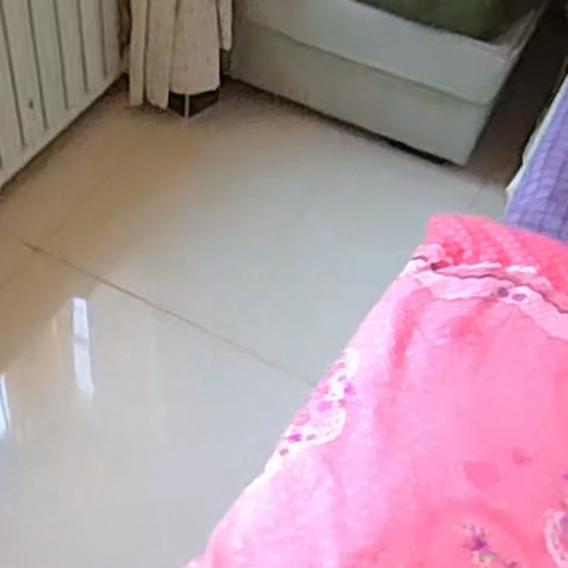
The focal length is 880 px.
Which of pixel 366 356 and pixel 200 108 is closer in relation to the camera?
pixel 366 356

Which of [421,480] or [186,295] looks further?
[186,295]

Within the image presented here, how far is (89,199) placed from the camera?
2.037 metres

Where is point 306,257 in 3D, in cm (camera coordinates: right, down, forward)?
(5.7, -7.0, 227.8)

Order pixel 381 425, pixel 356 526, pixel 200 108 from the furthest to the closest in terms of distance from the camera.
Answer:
pixel 200 108
pixel 381 425
pixel 356 526

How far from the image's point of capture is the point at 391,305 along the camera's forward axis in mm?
1106

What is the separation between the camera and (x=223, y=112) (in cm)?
218.5

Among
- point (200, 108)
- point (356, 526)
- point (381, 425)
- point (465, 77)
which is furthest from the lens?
point (200, 108)

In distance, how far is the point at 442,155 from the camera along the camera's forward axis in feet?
6.934

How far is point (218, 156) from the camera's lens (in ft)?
7.277

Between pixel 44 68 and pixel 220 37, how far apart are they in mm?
413

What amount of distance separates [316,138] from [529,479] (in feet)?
4.672

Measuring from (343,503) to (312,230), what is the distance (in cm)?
141.5

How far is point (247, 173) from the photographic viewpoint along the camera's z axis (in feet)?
7.347

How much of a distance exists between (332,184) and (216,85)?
391 millimetres

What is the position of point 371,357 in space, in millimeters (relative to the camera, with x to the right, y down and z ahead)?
(103, 87, 1046)

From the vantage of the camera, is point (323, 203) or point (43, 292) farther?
point (323, 203)

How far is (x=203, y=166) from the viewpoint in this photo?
2.206 meters

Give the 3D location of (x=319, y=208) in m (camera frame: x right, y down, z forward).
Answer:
(0.090, -0.193, 2.260)

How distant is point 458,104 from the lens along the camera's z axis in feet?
6.604

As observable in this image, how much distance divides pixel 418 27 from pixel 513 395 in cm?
113.9

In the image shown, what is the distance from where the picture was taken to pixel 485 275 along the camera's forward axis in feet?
3.658

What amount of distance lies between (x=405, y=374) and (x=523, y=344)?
14.5cm
